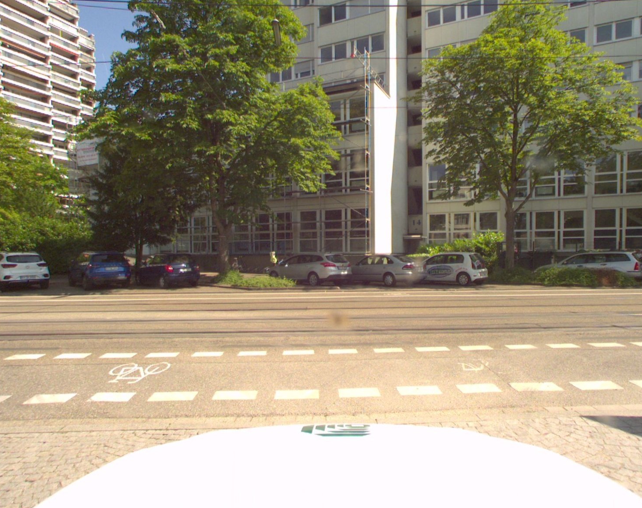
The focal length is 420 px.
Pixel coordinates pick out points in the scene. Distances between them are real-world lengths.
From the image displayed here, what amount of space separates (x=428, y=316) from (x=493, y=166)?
33.7ft

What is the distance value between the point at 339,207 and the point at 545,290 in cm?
1409

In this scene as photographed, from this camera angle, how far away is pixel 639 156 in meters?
29.9

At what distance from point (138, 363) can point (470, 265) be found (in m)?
14.9

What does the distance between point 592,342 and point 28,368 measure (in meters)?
8.65

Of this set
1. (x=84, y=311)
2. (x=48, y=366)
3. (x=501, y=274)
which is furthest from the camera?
(x=501, y=274)

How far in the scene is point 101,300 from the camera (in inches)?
550

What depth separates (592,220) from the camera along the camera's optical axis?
93.4ft

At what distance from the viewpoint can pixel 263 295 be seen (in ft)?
50.2

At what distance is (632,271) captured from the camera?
17.8 m

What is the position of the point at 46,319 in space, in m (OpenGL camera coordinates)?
(-6.39, -1.52, -9.96)

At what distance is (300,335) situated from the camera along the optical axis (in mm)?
7726

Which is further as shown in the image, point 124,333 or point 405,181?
point 405,181

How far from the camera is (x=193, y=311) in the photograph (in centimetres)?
1103

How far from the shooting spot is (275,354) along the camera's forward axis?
6.54 meters

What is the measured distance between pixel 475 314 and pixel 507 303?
8.72ft

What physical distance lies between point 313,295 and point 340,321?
5900mm

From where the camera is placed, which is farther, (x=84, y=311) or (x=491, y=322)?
(x=84, y=311)

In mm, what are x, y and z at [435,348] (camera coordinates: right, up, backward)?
(1796, -1471, -6550)

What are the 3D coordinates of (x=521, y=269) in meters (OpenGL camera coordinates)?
(9.37, -0.72, -19.51)

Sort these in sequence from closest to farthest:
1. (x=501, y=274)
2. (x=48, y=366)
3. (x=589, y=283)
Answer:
(x=48, y=366), (x=589, y=283), (x=501, y=274)

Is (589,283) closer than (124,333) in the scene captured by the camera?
No

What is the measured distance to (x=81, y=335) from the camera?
7.96 metres
